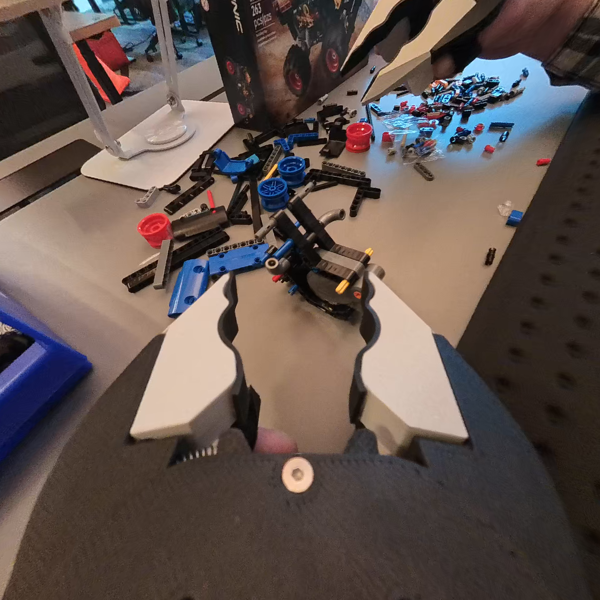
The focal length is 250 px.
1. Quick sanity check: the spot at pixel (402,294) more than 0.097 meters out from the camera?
yes
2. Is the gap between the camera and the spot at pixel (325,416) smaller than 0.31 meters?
yes
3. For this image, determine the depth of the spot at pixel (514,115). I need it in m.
approx. 0.310 meters
